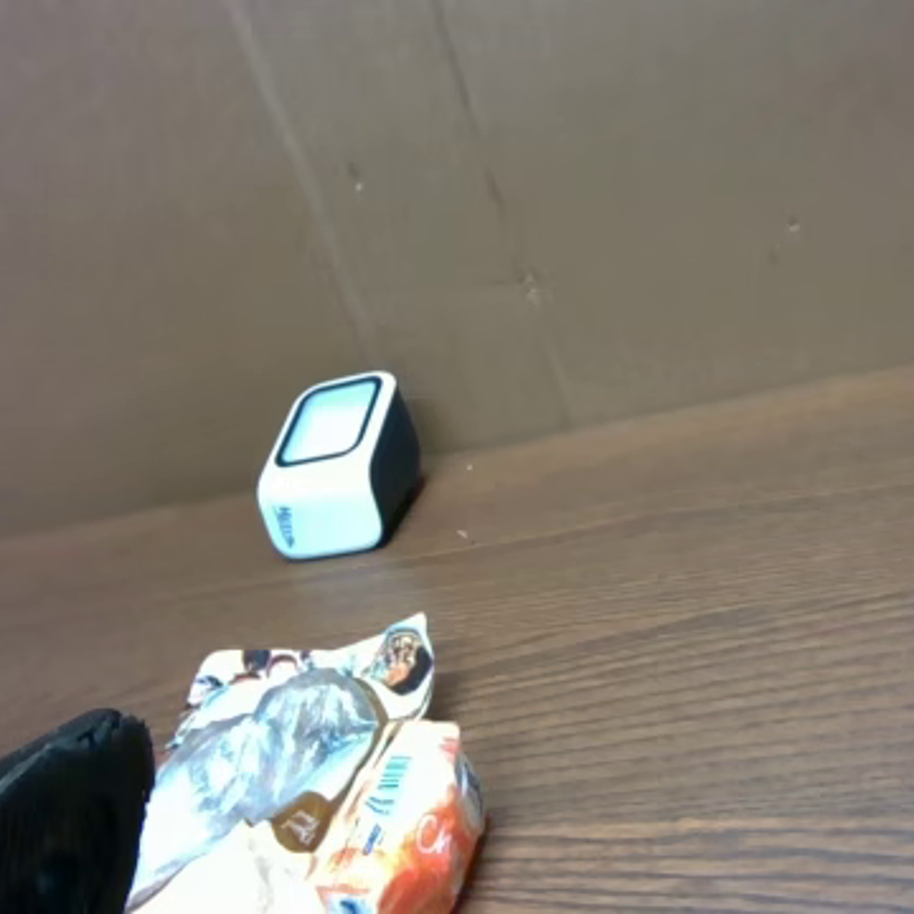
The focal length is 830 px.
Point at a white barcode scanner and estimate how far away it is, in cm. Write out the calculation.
Position in the image: (336, 491)
Opposite edges: (257, 488), (417, 448)
Span in the image = √((417 − 257)² + (488 − 448)²) = 165 px
True span ≈ 11.8 cm
Distance from the camera = focal length × true span ÷ span in the image = 830 × 11.8 ÷ 165 = 59.4 cm
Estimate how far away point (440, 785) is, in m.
0.295
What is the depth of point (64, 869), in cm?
8.0
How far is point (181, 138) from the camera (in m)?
0.615
